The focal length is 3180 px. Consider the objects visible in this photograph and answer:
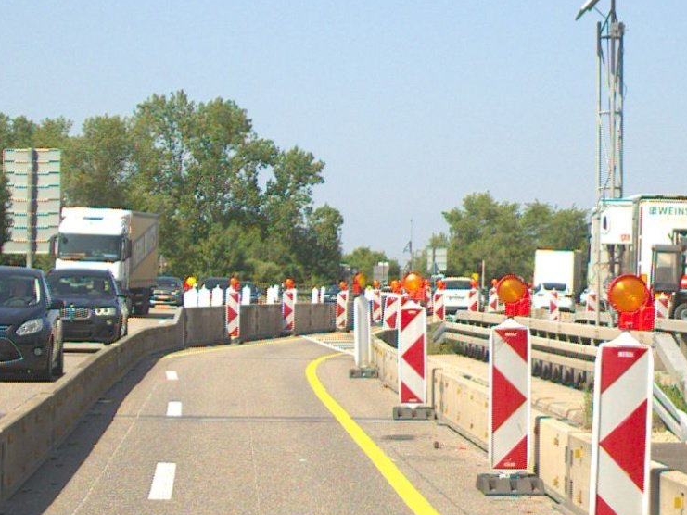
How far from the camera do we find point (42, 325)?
44170 mm

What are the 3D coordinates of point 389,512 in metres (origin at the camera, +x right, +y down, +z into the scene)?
(0.29, 1.61, 20.16)

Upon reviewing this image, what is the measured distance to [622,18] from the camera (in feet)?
164

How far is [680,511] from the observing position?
16438mm

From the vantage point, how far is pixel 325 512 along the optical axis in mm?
20052

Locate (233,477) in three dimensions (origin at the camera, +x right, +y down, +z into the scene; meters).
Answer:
(-0.82, 1.62, 23.43)

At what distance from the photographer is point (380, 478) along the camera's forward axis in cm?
2355

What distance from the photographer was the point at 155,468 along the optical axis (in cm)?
2453

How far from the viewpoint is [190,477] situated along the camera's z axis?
23418 millimetres

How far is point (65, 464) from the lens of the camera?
79.8 ft

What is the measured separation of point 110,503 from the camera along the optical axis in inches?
813

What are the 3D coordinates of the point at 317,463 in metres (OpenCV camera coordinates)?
(-0.21, 1.63, 25.26)
